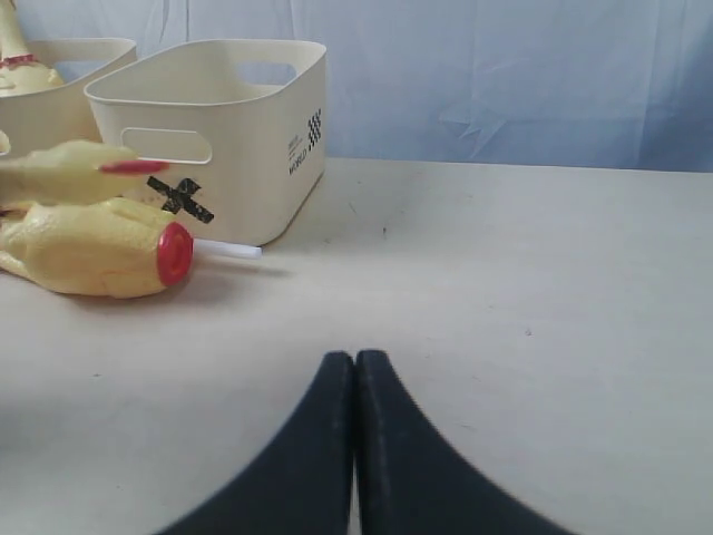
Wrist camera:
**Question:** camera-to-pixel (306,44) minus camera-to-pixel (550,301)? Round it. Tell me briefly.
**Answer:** Looks like 7 inches.

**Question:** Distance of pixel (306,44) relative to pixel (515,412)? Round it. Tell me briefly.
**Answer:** Best guess: 18 inches.

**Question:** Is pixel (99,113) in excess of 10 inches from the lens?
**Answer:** yes

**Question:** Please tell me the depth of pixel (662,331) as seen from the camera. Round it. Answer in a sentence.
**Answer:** It's about 16 inches away.

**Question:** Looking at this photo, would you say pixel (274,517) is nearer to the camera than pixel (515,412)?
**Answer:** yes

